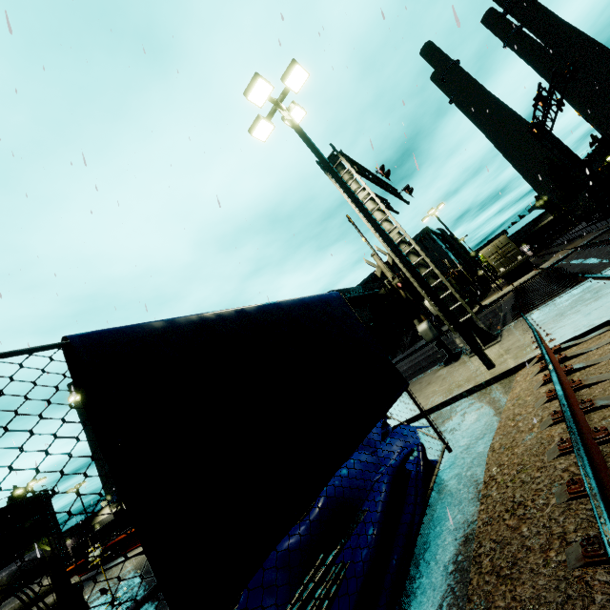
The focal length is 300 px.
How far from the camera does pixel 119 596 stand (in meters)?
10.4

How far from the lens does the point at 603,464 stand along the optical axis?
8.17 ft

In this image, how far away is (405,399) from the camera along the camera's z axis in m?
10.1

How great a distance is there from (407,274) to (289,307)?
24.6 ft

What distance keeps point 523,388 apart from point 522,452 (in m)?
2.19

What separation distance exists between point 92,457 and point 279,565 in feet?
10.8

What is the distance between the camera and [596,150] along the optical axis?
249ft

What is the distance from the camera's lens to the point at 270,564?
3926 millimetres

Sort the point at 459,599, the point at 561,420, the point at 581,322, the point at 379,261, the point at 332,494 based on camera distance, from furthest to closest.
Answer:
1. the point at 379,261
2. the point at 581,322
3. the point at 332,494
4. the point at 561,420
5. the point at 459,599

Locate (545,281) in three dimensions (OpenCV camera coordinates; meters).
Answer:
(13.18, -1.28, 16.70)

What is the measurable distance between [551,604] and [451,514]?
1739 mm

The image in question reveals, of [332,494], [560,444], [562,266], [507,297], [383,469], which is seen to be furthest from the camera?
[507,297]

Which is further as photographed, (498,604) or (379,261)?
(379,261)

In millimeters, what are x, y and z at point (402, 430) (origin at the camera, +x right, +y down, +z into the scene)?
(2168, 2782, 6770)

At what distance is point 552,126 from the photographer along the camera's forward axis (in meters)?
21.4

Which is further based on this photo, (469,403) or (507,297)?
(507,297)

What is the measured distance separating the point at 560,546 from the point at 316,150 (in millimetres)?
9395

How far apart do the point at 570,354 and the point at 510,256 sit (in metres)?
28.2

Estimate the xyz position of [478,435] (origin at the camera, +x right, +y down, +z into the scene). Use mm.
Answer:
(2767, 2069, 4852)

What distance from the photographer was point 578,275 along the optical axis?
1070 cm

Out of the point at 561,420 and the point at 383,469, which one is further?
the point at 383,469

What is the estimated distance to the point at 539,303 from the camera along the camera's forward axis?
11.7 metres

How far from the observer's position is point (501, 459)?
12.3 ft
